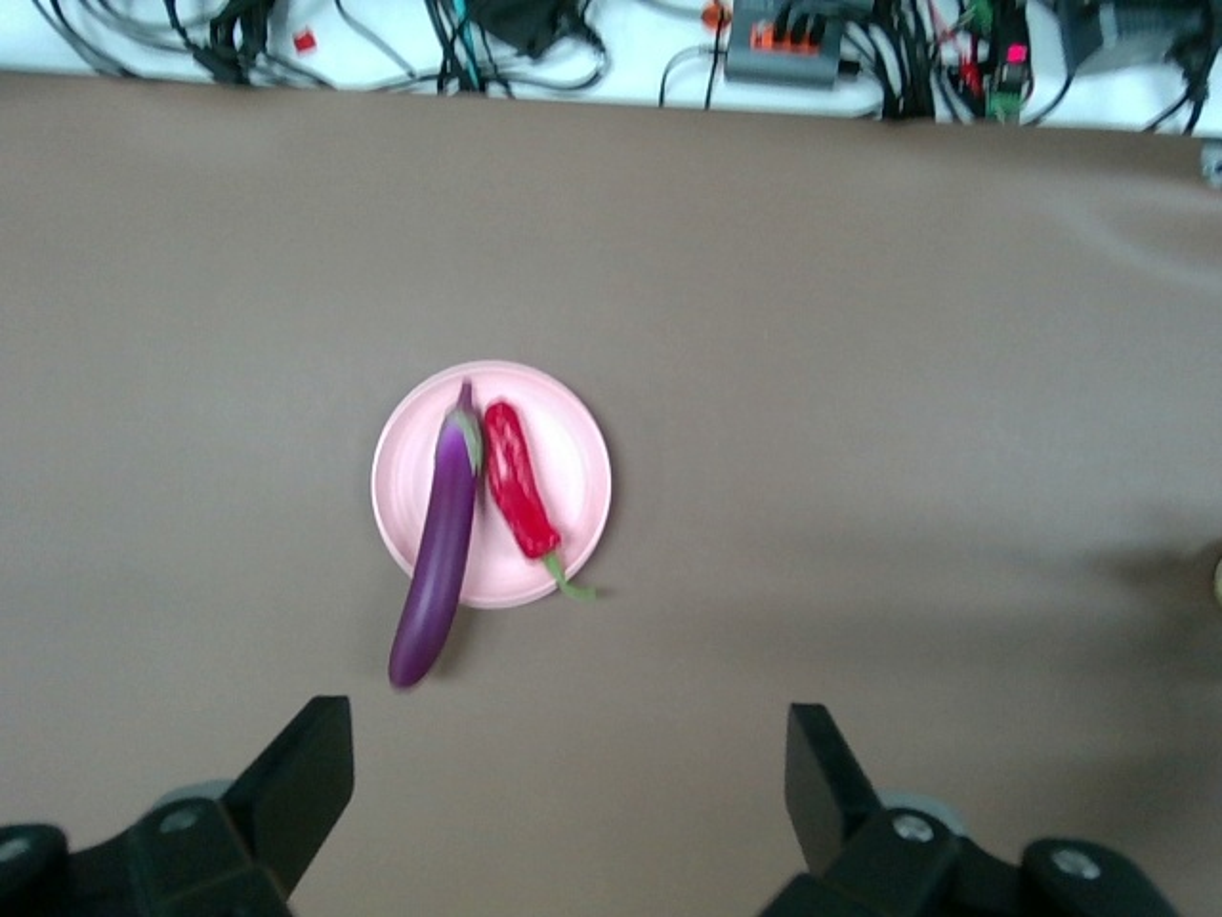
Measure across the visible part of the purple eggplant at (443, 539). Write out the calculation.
Real span ~ 22.9 cm
Edges: (412, 684), (473, 406)
Apparent span = sqrt((473 - 412)**2 + (684 - 406)**2) = 285 px
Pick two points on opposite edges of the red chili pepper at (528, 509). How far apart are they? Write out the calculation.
Real span ~ 16.3 cm
Edges: (487, 411), (563, 593)
Apparent span = sqrt((563 - 487)**2 + (593 - 411)**2) = 197 px
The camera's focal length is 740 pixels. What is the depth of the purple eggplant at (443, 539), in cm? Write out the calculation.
Depth = focal length * real span / apparent span = 740 * 22.9 / 285 = 59.5 cm
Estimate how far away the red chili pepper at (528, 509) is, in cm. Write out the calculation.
Depth = focal length * real span / apparent span = 740 * 16.3 / 197 = 61.2 cm
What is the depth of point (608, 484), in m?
0.614
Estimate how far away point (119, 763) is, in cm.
64.1
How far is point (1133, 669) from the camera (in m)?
0.616
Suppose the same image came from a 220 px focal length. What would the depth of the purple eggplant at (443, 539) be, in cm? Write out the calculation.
Depth = focal length * real span / apparent span = 220 * 22.9 / 285 = 17.7 cm
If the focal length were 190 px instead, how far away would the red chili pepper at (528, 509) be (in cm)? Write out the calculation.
Depth = focal length * real span / apparent span = 190 * 16.3 / 197 = 15.7 cm
